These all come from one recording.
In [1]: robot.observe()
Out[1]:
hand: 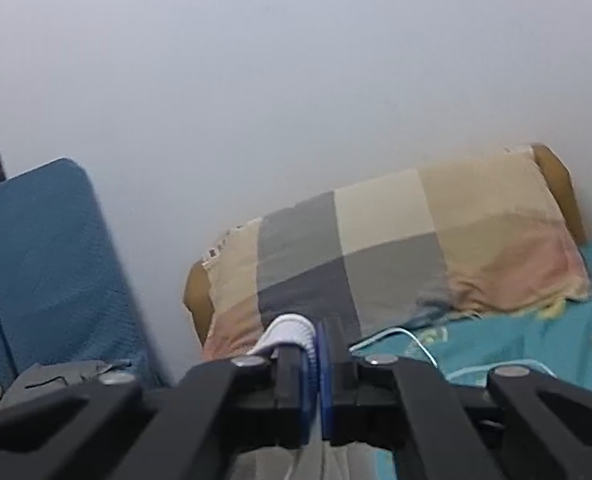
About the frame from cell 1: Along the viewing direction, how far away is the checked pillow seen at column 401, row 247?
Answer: Approximately 3.5 ft
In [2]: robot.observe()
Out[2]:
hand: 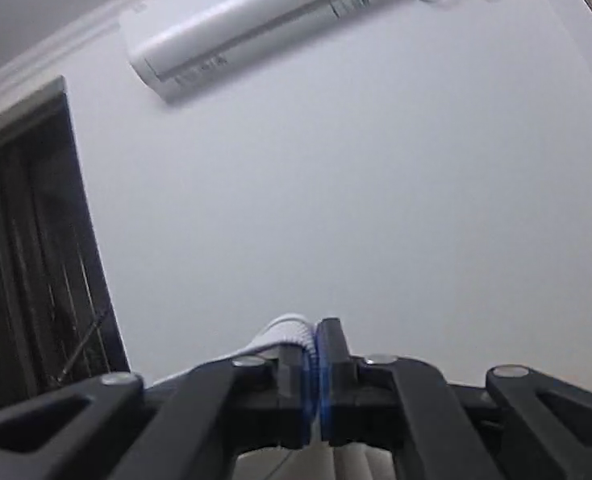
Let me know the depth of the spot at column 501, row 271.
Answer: Approximately 4.9 ft
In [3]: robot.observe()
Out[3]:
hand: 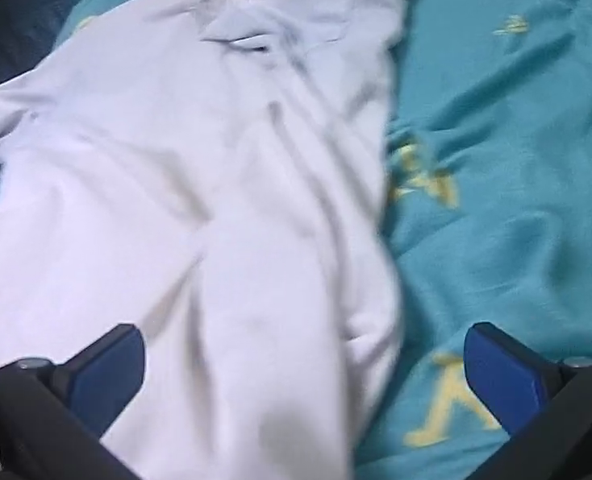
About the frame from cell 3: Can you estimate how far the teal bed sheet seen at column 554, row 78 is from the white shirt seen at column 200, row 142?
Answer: Approximately 0.8 ft
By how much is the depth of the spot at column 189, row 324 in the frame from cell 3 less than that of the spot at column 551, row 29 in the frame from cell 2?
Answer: 4.3 ft
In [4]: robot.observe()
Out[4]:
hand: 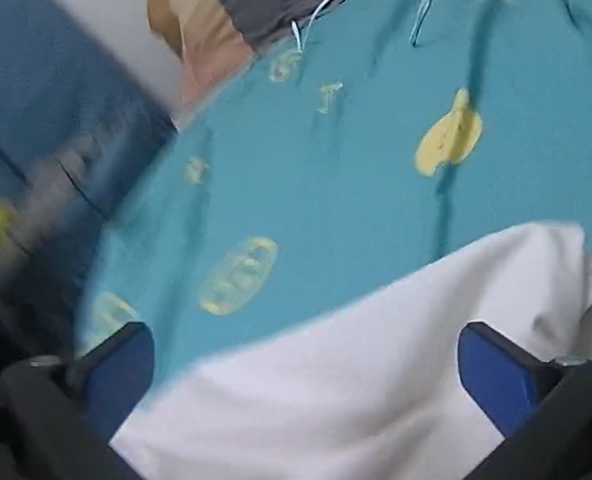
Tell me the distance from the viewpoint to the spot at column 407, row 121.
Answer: Approximately 1.5 ft
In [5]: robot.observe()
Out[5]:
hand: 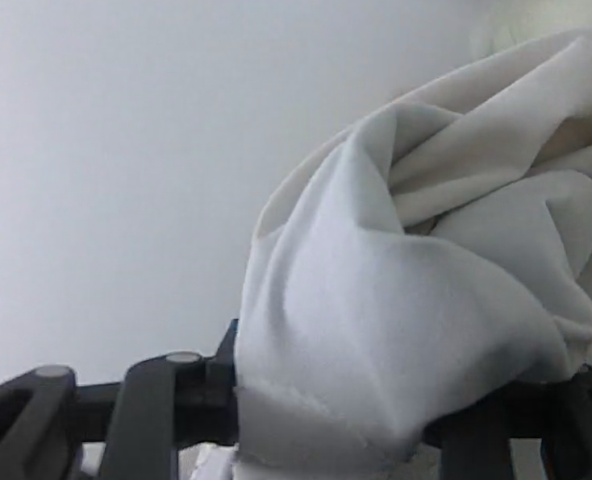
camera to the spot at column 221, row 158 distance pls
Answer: Approximately 4.5 ft
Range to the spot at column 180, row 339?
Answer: Approximately 4.9 ft
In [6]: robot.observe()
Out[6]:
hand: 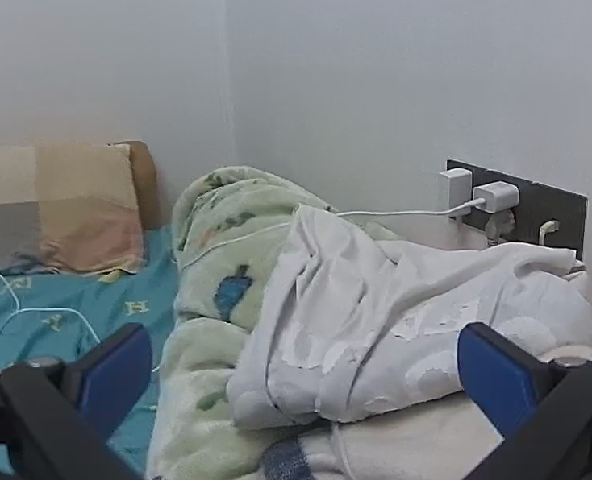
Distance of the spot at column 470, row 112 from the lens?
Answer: Approximately 2.5 ft
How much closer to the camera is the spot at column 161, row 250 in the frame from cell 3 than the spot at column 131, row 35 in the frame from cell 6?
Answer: 3.9 ft
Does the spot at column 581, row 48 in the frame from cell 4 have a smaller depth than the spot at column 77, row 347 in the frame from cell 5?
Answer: Yes
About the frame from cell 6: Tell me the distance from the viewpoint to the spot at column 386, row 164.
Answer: Approximately 3.3 ft
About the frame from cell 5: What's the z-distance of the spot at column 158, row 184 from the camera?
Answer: Approximately 4.6 ft
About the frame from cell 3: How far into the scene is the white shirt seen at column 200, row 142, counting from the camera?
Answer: Approximately 1.3 ft
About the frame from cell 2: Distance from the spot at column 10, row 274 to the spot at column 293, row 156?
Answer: Approximately 3.9 ft
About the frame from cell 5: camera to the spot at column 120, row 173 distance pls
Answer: Approximately 4.6 ft
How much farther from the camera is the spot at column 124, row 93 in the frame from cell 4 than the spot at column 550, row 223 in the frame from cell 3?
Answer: 3.5 ft
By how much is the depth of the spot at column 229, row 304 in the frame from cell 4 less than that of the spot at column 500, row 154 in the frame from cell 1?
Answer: 2.3 ft
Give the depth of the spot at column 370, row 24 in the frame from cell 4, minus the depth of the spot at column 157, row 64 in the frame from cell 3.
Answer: 0.4 ft
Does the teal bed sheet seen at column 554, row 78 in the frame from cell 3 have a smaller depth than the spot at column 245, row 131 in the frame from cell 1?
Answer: Yes
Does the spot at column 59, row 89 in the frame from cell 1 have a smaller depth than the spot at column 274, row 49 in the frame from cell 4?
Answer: No
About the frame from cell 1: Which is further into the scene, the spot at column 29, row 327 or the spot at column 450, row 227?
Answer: The spot at column 29, row 327
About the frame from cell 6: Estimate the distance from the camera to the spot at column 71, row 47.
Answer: Approximately 4.7 ft
